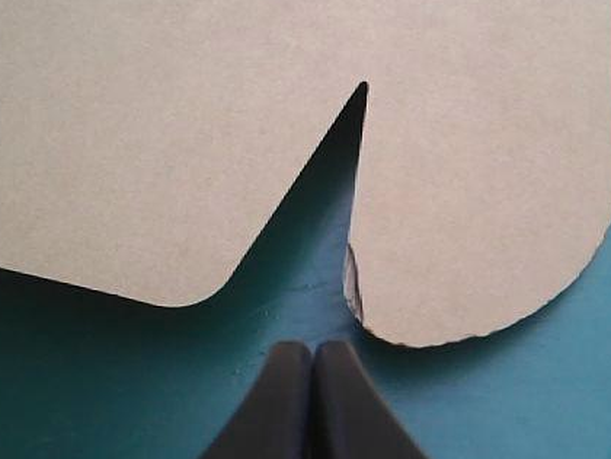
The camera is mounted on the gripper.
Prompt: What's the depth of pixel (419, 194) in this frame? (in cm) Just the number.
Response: 26.6

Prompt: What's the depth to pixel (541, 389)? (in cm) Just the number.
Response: 23.4

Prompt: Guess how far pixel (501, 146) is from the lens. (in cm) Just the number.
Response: 27.2

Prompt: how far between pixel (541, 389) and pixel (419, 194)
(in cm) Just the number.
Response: 7.9

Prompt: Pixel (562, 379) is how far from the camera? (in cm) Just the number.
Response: 23.5

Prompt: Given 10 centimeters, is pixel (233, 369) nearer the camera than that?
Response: no

